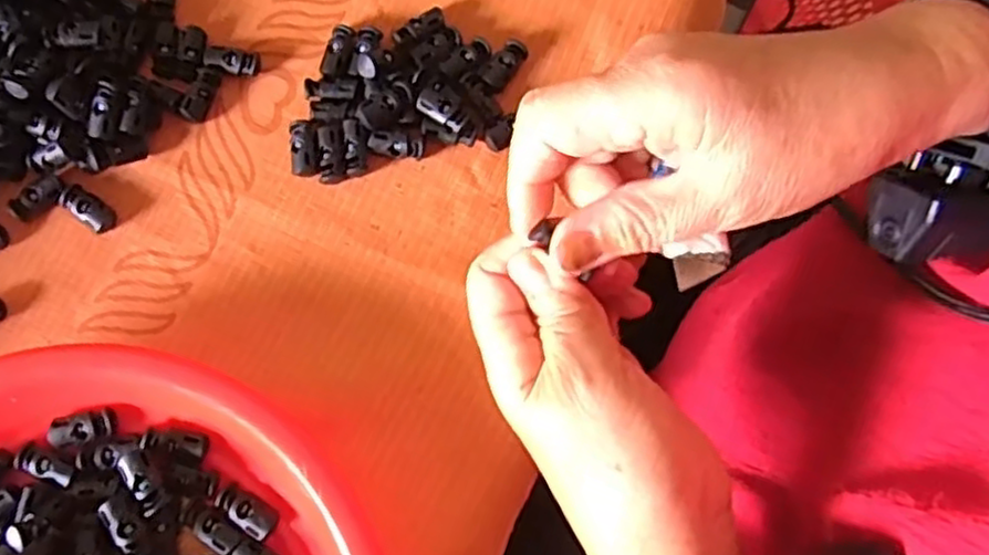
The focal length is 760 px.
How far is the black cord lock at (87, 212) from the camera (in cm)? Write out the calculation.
Edge pixels: (63, 189), (114, 228)
Physical span ≈ 3.1 cm
Span in the image = √((114 − 63)² + (228 − 189)²) = 64 px
Distance from the camera = focal length × physical span / span in the image = 760 × 3.1 / 64 = 36.8 cm
